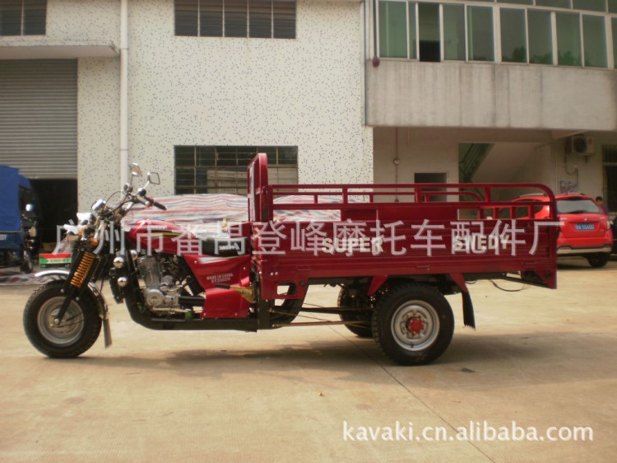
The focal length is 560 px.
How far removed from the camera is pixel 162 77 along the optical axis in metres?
14.6

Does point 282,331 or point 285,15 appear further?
point 285,15

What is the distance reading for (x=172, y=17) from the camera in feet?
48.2

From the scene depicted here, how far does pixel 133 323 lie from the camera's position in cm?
739

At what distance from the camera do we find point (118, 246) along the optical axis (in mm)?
5434

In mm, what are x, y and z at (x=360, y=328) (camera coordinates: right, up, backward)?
(570, -1054, -6156)

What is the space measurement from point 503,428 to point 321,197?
8.73 m

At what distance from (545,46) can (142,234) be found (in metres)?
15.1

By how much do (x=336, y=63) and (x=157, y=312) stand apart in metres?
11.4

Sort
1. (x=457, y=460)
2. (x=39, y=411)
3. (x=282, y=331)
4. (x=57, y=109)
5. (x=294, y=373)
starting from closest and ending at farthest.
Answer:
1. (x=457, y=460)
2. (x=39, y=411)
3. (x=294, y=373)
4. (x=282, y=331)
5. (x=57, y=109)

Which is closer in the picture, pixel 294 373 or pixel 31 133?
pixel 294 373

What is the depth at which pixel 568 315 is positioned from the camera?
7.72 meters

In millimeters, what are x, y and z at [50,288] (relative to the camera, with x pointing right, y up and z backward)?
(-2446, -542, -5355)

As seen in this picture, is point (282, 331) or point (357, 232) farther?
point (282, 331)

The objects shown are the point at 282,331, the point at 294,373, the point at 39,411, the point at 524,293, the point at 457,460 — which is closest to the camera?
the point at 457,460

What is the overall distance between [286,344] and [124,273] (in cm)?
191

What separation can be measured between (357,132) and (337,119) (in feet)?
2.07

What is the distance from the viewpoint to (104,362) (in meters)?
5.30

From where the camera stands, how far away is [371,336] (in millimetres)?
6387

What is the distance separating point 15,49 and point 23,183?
10.9 feet

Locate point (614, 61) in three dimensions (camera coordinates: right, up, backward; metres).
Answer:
(9.37, 5.19, -17.27)

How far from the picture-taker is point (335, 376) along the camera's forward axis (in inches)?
190

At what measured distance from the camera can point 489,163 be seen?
19641 mm
